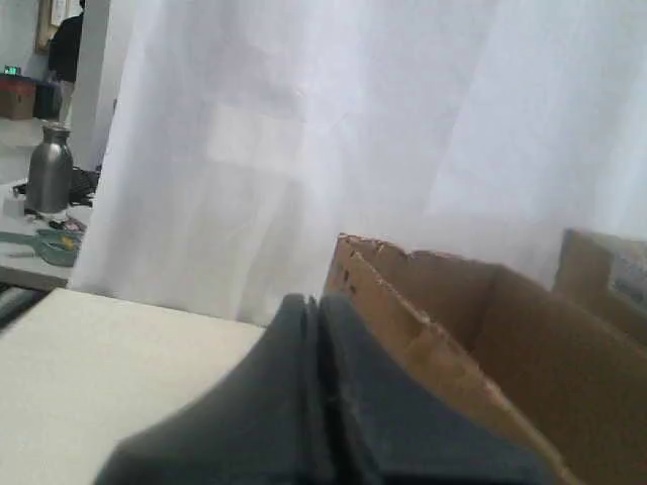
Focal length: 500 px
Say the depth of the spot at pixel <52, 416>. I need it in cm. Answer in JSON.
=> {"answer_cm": 43.0}
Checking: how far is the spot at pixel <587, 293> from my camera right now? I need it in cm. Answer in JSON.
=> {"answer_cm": 59.0}
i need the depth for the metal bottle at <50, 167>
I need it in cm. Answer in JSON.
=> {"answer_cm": 93.7}
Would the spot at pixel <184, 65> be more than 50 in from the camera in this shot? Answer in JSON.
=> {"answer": false}
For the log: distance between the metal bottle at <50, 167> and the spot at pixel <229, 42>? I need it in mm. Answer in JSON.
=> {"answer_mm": 514}
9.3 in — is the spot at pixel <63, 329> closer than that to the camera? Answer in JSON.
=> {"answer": false}
